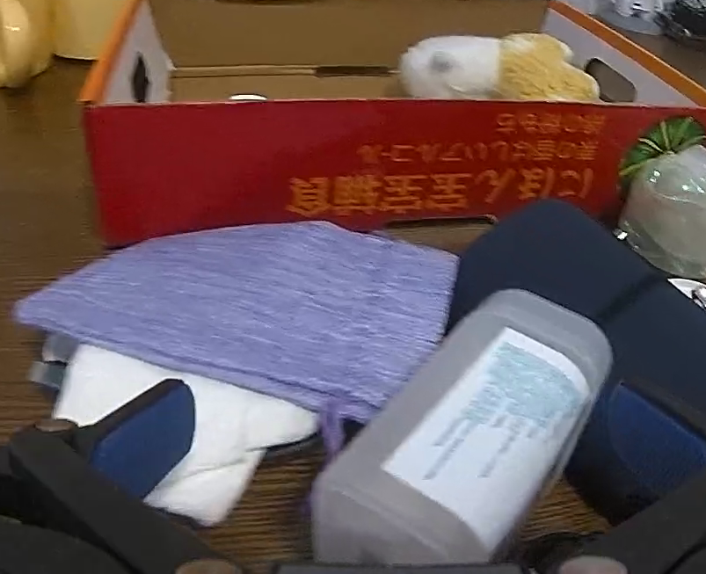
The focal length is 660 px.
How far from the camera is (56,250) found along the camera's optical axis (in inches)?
11.25

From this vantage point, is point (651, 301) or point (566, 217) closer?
point (651, 301)

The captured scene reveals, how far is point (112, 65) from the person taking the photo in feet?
0.955

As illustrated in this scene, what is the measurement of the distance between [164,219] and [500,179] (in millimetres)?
157

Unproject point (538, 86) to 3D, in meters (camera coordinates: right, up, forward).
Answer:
(0.112, 0.121, 0.374)

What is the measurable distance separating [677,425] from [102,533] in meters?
0.093

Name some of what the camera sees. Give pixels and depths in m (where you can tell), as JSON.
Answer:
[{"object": "dark blue pouch", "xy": [619, 322]}, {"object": "purple cloth", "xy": [249, 313], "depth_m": 0.210}, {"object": "red cardboard box", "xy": [408, 172], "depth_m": 0.291}, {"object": "clear cotton-swab container", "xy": [469, 427]}]

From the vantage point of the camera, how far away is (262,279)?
0.225 meters

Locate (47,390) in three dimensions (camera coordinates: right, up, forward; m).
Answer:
(-0.112, -0.040, 0.220)

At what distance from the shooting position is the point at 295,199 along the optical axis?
0.289 m

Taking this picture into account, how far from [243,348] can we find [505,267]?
0.106m

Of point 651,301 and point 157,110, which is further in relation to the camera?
point 157,110

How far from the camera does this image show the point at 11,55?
39.2 centimetres

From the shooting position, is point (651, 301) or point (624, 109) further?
point (624, 109)

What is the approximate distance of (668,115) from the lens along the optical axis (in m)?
0.300

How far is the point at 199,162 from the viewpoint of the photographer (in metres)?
0.267

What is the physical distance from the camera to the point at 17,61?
0.397 m

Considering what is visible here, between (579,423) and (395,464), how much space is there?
0.049 meters
